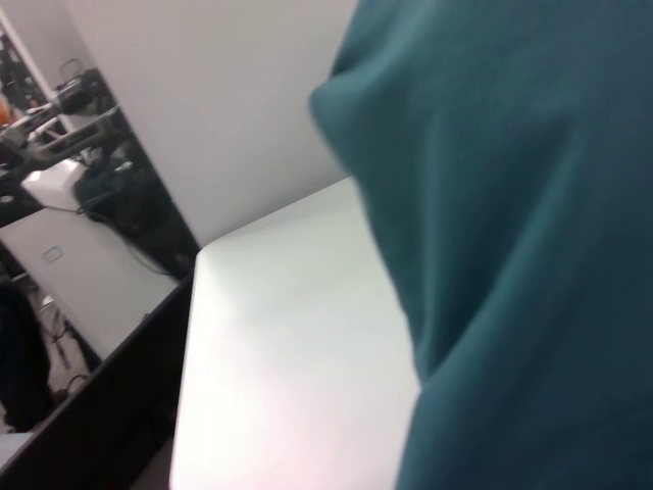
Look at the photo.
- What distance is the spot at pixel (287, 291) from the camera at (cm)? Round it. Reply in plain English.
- From where the picture was taken, the spot at pixel (287, 291) is about 55 centimetres away.
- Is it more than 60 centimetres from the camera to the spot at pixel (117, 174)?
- Yes
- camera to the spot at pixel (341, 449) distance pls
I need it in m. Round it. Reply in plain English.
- The distance from the camera to the spot at pixel (341, 449) is 0.36 metres.
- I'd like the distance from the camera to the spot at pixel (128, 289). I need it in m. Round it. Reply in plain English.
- The camera is separated from the spot at pixel (128, 289) by 1.81 metres.
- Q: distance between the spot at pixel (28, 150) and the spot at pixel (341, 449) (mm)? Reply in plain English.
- The spot at pixel (28, 150) and the spot at pixel (341, 449) are 1365 millimetres apart.
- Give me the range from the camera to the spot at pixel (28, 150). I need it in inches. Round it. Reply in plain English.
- From the lens, the spot at pixel (28, 150) is about 58 inches away.
